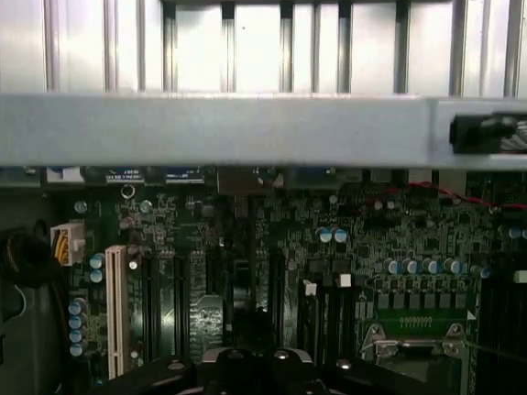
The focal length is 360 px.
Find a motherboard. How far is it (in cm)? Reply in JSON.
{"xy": [367, 267], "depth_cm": 23.7}
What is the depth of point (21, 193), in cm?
19.3
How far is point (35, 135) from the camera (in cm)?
7.9
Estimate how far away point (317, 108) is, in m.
0.08
